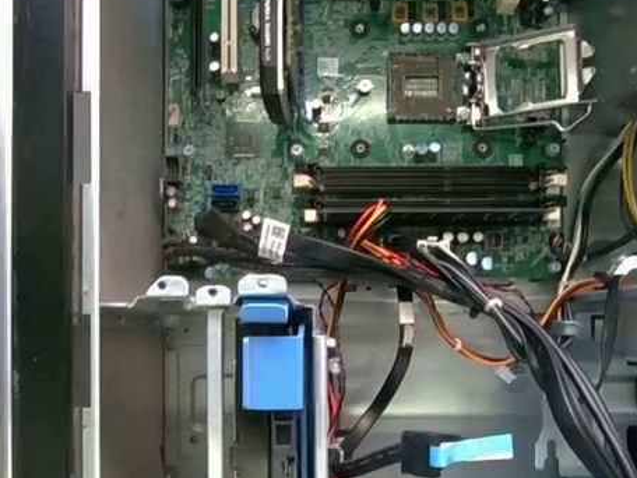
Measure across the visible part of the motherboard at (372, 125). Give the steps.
Physical size ~ 24.2 cm
Opposite edges: (165, 121), (564, 129)
Apparent size = sqrt((564 - 165)**2 + (129 - 121)**2) = 399 px
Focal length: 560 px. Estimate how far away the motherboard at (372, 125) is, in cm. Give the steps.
Distance = focal length * physical size / apparent size = 560 * 24.2 / 399 = 34.0 cm
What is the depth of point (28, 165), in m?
0.182
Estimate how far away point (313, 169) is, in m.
0.324
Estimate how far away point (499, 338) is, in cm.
35.1
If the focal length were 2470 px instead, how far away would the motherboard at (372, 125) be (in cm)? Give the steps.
Distance = focal length * physical size / apparent size = 2470 * 24.2 / 399 = 149.8 cm
